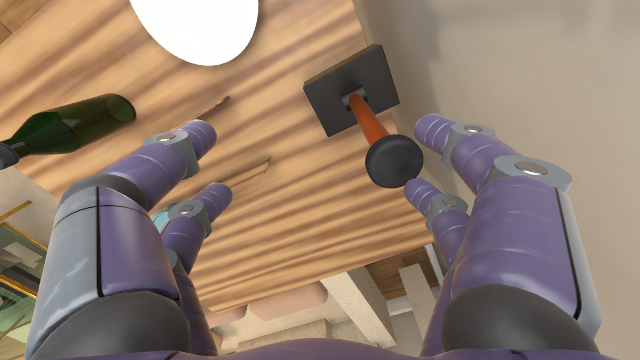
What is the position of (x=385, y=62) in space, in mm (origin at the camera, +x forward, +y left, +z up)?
(372, -105, 187)

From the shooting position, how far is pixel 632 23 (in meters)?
0.143

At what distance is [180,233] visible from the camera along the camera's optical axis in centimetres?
11.9

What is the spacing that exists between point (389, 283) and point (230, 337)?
139.2cm

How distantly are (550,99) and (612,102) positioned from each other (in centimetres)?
5.4

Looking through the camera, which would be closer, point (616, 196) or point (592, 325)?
point (592, 325)

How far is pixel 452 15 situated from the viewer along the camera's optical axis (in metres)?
0.316

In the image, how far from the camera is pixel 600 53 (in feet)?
0.544

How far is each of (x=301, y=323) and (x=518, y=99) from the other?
180.8 centimetres

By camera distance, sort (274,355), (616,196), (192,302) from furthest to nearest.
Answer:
(616,196)
(192,302)
(274,355)

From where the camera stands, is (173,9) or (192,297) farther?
(173,9)

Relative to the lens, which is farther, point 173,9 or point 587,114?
point 173,9

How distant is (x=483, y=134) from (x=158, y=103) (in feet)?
1.780

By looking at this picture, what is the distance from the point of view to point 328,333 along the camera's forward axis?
61.65 inches

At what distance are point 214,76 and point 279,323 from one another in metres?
1.710

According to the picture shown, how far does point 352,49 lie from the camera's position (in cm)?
41.4

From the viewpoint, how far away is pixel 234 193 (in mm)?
573

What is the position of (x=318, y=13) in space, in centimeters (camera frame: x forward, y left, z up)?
(38.6, 0.2, 27.6)

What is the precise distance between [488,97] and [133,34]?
0.569 metres

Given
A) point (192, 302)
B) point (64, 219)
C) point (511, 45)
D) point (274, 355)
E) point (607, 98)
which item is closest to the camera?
point (274, 355)

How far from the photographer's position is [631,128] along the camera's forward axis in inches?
6.58

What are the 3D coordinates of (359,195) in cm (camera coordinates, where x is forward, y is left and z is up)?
(58.2, -9.9, -3.9)

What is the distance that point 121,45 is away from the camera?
0.406 metres
